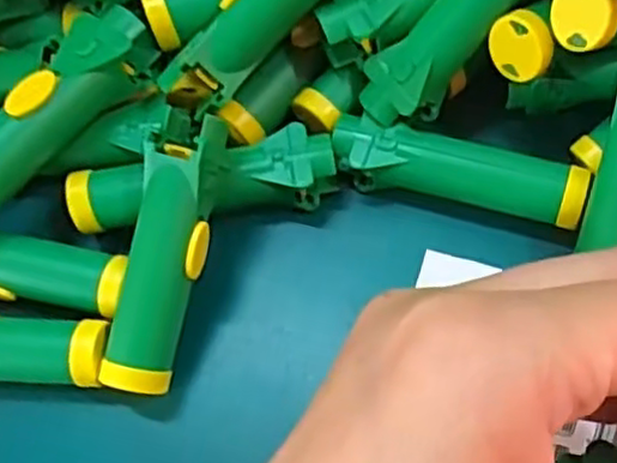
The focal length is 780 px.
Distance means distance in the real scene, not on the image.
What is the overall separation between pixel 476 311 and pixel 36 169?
0.567 ft

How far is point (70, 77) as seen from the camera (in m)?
0.247

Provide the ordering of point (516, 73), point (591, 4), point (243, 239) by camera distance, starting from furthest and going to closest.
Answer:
point (243, 239)
point (516, 73)
point (591, 4)

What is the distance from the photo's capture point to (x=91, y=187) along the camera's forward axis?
0.251 m

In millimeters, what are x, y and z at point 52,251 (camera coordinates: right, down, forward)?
(-77, 7, 256)

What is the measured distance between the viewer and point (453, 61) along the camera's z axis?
9.39 inches

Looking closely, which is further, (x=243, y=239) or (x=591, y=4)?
(x=243, y=239)

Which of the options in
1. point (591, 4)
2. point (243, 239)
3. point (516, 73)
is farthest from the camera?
point (243, 239)

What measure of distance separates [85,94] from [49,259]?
5.1 centimetres

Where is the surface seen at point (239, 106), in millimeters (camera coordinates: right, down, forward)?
(-21, -39, 258)

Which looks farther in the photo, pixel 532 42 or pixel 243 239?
pixel 243 239

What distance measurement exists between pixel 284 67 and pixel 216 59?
0.029 m

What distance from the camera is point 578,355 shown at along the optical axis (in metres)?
0.110

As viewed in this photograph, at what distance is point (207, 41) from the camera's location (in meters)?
0.242

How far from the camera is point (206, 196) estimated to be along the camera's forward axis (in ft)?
0.780

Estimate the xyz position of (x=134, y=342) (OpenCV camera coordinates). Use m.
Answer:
(-0.049, 0.032, 0.231)

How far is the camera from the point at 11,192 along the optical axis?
248 mm

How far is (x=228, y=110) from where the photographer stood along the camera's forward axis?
257 mm

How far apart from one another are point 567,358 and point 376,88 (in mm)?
151

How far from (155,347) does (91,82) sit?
8.2 centimetres

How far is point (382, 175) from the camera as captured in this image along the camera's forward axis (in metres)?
0.247

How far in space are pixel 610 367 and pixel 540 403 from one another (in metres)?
0.013
